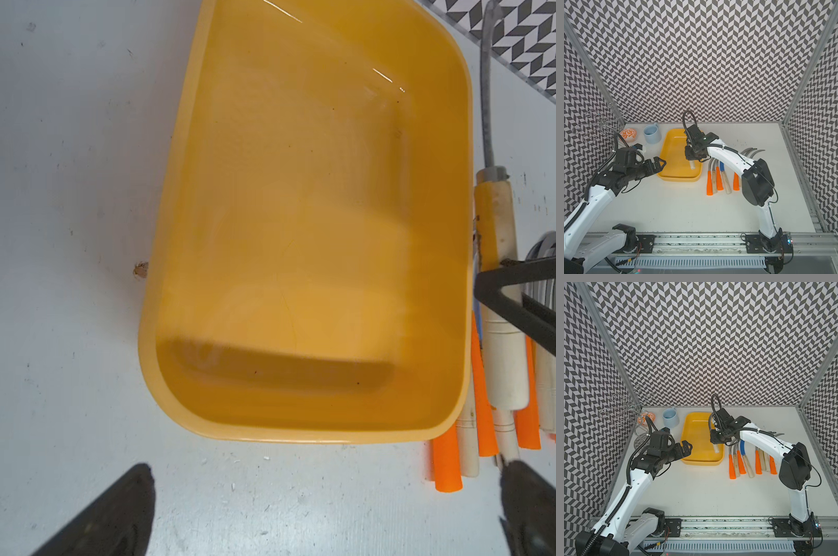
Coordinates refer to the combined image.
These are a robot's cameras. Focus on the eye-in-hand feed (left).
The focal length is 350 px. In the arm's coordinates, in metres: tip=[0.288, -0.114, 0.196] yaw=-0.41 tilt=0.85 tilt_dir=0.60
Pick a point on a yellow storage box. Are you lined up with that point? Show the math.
Yellow storage box: at (310, 210)
Where the gripper would land, going straight down: (197, 411)
Offset right in the image ≈ 0.110 m
Offset up in the image ≈ 0.143 m
Image right, in the arm's axes = (cos(yaw), sin(yaw)) = (cos(-0.41), sin(-0.41)) = (0.917, -0.399)
Image up, in the arm's axes = (-sin(yaw), cos(yaw)) = (0.399, 0.917)
Move = offset right × image right + offset up × image up = 0.110 × (0.917, -0.399) + 0.143 × (0.399, 0.917) = (0.158, 0.087) m
New position = tip + move = (0.288, -0.114) + (0.158, 0.087) = (0.446, -0.027) m
Length of the move = √(0.158² + 0.087²) = 0.180 m
Lined up (within 0.02 m)? 0.180 ≥ 0.02, so no
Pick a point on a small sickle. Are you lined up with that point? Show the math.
Small sickle: at (503, 351)
Where the gripper would land, going straight down: (197, 411)
Offset right in the image ≈ 0.166 m
Offset up in the image ≈ 0.027 m
Image right, in the arm's axes = (cos(yaw), sin(yaw)) = (cos(-0.41), sin(-0.41)) = (0.917, -0.399)
Image up, in the arm's axes = (-sin(yaw), cos(yaw)) = (0.399, 0.917)
Move = offset right × image right + offset up × image up = 0.166 × (0.917, -0.399) + 0.027 × (0.399, 0.917) = (0.163, -0.041) m
New position = tip + move = (0.288, -0.114) + (0.163, -0.041) = (0.451, -0.155) m
Length of the move = √(0.163² + (-0.041)²) = 0.168 m
Lined up (within 0.02 m)? 0.168 ≥ 0.02, so no
